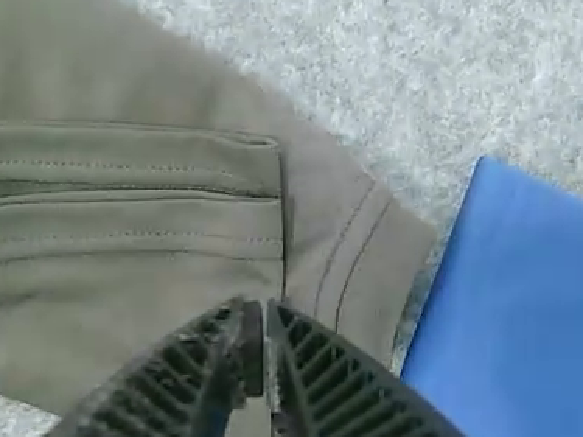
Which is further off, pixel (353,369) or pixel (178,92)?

pixel (178,92)

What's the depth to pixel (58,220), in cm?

approx. 22.8cm

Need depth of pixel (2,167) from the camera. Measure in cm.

approx. 22.4cm

